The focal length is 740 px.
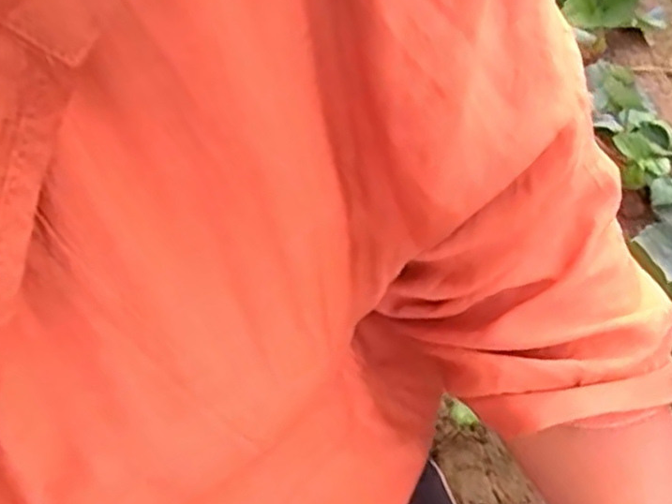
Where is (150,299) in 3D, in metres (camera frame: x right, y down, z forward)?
(-0.048, 0.013, 0.206)

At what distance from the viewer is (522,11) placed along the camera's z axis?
220 millimetres

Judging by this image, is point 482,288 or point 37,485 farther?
point 482,288

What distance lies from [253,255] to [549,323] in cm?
14.0

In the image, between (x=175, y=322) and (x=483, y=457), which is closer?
(x=175, y=322)

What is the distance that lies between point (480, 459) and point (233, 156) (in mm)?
375

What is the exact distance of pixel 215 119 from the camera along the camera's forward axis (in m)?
0.193

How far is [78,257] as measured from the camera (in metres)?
0.193

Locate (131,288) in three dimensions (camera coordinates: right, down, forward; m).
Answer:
(-0.051, 0.010, 0.201)

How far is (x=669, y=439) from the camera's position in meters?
0.307

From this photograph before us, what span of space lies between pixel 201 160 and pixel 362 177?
62mm

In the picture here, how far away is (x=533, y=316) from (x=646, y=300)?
2.34 inches

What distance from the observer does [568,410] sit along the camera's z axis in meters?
0.289

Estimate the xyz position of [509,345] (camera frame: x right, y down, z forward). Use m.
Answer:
(0.072, 0.039, 0.297)

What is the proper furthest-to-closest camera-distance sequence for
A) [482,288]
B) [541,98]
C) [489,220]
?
[482,288] > [489,220] > [541,98]

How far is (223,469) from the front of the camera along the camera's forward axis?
24.6cm

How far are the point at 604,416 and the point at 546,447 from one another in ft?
0.108

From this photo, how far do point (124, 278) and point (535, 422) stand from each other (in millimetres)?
174

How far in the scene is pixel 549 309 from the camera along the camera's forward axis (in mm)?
297

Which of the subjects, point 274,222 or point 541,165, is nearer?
point 274,222

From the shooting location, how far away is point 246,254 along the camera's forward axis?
21.8 centimetres

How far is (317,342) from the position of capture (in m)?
0.253

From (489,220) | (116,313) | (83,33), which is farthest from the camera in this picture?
(489,220)
